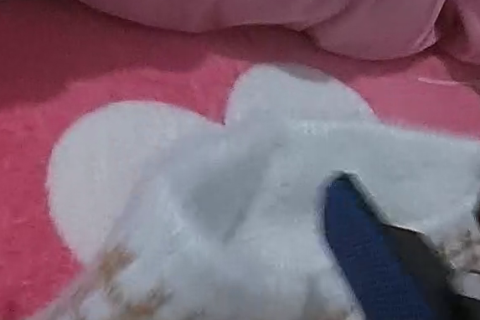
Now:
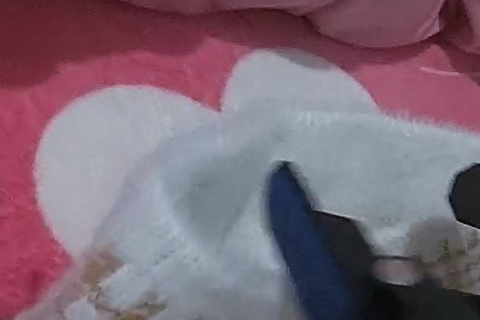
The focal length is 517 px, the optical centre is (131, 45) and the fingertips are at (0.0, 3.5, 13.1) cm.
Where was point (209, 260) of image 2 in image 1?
[212, 253]
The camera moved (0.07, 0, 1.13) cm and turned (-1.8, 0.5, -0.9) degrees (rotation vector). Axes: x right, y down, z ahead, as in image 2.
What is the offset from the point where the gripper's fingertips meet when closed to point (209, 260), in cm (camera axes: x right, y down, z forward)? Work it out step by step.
Match in image 1: (212, 253)
Lens distortion: large, but it has little effect on this depth
With the camera's turn undone = (212, 253) rotated by (1.8, -0.5, 0.9) degrees = (203, 235)
Disparity in y = 235 - 260 = -25 px
Pixels from centre = 235 - 45 = 190 px
Depth = (focal length × move down - pixels from centre × move ahead) / disparity = (517 × 0 - 190 × 1.13) / (-25) = (0 - 214.7) / (-25) = -214.7 / (-25) = 8.6 cm
Right of the camera ≈ 1.4 cm
Down from the camera ≈ 3.8 cm
From the fingertips = (right, down, depth) - fingertips = (1.4, 3.8, 8.6) - (0.0, 3.5, 13.1) = (1.4, 0.3, -4.5) cm
If I closed now, would that point be between the fingertips? maybe
